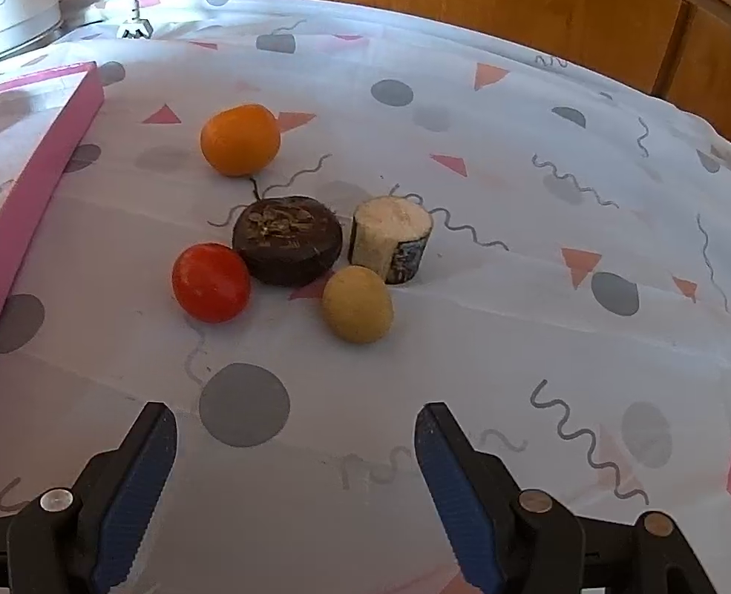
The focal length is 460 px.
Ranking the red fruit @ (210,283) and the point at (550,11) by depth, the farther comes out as the point at (550,11).
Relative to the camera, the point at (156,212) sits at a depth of 20 centimetres.
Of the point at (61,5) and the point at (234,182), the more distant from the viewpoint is the point at (61,5).
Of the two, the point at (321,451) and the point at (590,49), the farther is the point at (590,49).
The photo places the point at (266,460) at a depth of 13 centimetres.
